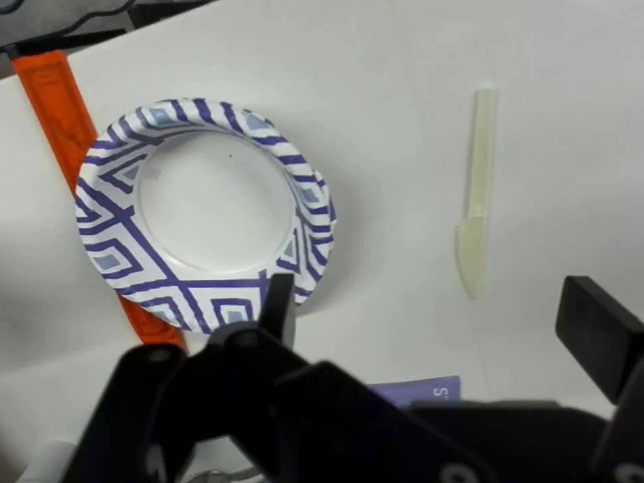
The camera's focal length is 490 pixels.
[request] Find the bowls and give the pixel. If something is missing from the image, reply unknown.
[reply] (215, 202)
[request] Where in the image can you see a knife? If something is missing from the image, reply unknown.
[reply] (479, 195)
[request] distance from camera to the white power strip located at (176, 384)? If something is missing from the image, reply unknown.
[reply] unknown
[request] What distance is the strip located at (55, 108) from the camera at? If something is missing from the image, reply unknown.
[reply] 29.6 centimetres
